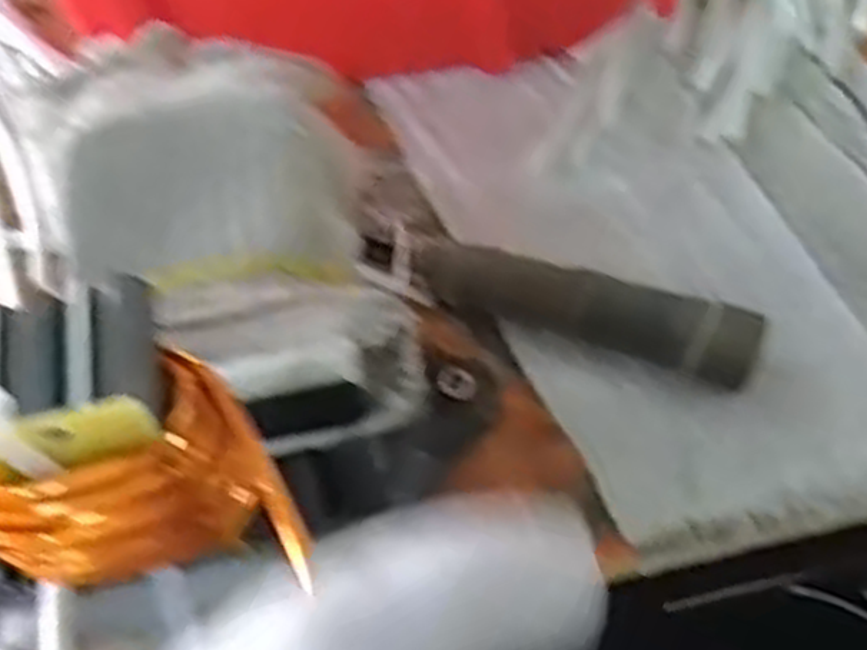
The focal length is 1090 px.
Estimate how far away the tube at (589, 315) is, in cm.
39.5
